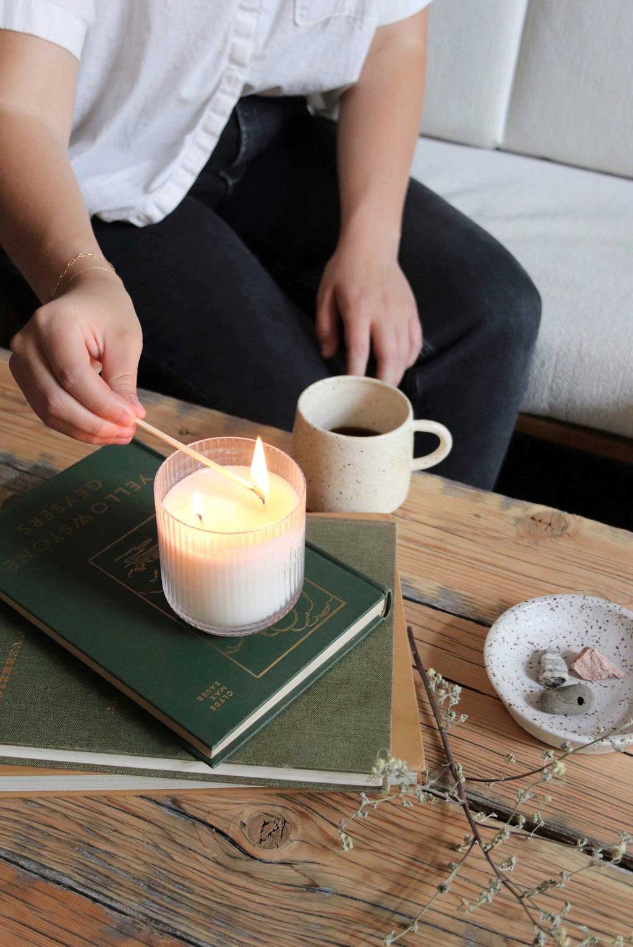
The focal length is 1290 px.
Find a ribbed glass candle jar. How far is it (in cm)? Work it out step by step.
Location: (232, 559)
Edges: (224, 438), (235, 633)
Apparent span = sqrt((235 - 224)**2 + (633 - 438)**2) = 195 px
True span ~ 11.2 cm
Depth = focal length * true span / apparent span = 1290 * 11.2 / 195 = 74.1 cm
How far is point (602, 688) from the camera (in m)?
0.800
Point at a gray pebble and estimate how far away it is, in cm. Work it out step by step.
Location: (567, 700)
Edges: (538, 702), (592, 697)
Apparent span = sqrt((592 - 538)**2 + (702 - 697)**2) = 54 px
True span ~ 3.3 cm
Depth = focal length * true span / apparent span = 1290 * 3.3 / 54 = 78.8 cm
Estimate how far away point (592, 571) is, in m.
0.886
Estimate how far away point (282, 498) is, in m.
0.757
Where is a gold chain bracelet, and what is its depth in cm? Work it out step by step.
Location: (85, 271)
Edges: (50, 297), (112, 266)
Apparent span = sqrt((112 - 50)**2 + (297 - 266)**2) = 69 px
True span ~ 4.8 cm
Depth = focal length * true span / apparent span = 1290 * 4.8 / 69 = 89.7 cm
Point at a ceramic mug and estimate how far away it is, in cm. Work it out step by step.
Location: (360, 451)
Edges: (296, 411), (427, 468)
Apparent span = sqrt((427 - 296)**2 + (468 - 411)**2) = 143 px
True span ~ 10.0 cm
Depth = focal length * true span / apparent span = 1290 * 10.0 / 143 = 90.2 cm
